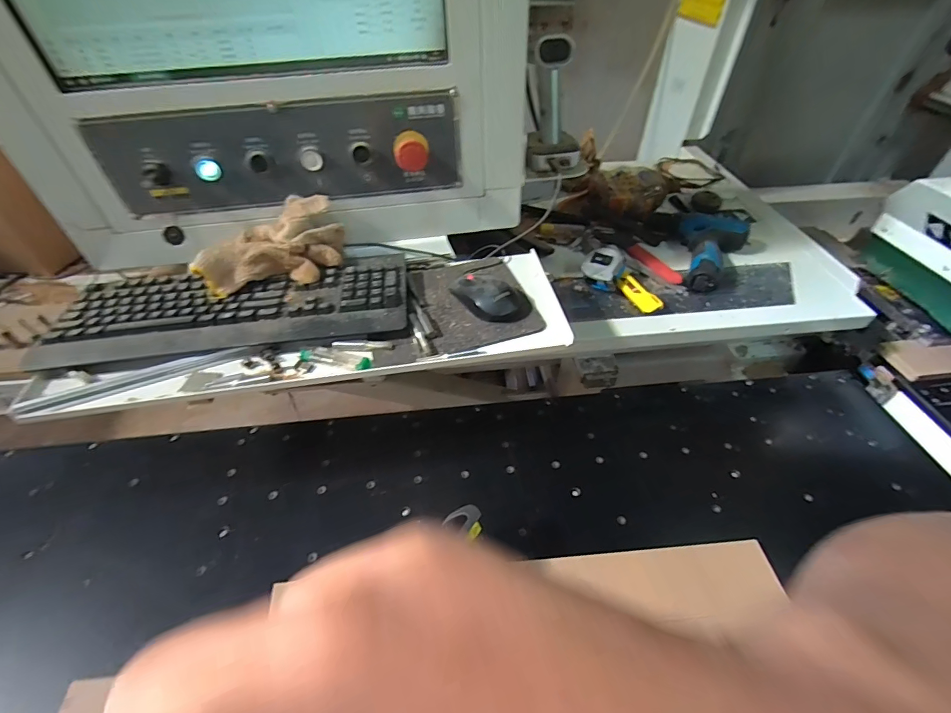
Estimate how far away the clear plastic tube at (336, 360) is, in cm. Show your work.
Opposite edges: (300, 355), (372, 362)
Real span: about 8.7 cm
Span in the image = sqrt((372 - 300)^2 + (362 - 355)^2) = 72 px
Focal length: about 430 px
Depth = focal length * real span / span in the image = 430 * 8.7 / 72 = 52.0 cm
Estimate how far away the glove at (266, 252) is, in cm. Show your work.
Opposite edges: (214, 297), (336, 222)
Real span: about 19.4 cm
Span in the image = sqrt((336 - 214)^2 + (297 - 222)^2) = 143 px
Depth = focal length * real span / span in the image = 430 * 19.4 / 143 = 58.3 cm
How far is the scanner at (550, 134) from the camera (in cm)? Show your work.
Opposite edges: (553, 34), (552, 171)
Real span: about 20.7 cm
Span in the image = sqrt((553 - 552)^2 + (171 - 34)^2) = 137 px
Depth = focal length * real span / span in the image = 430 * 20.7 / 137 = 65.0 cm
